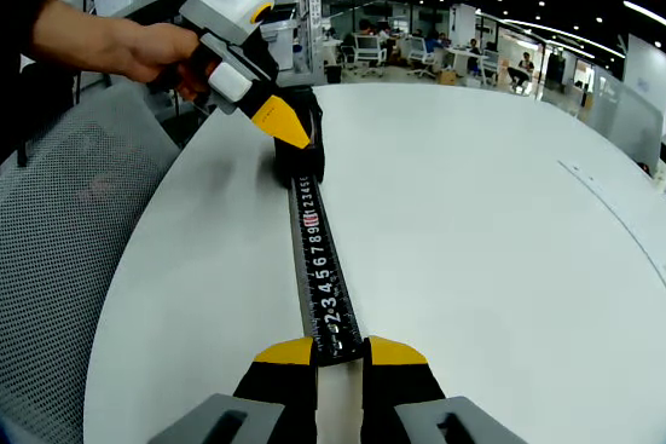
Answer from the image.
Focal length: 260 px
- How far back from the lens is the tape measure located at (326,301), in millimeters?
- 129 mm
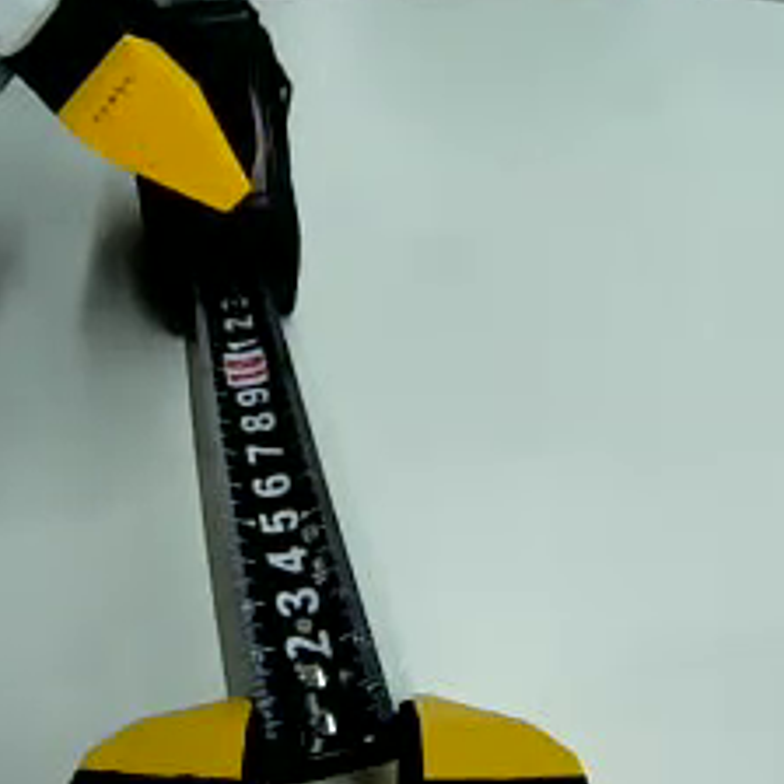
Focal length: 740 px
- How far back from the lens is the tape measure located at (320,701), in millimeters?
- 111 mm
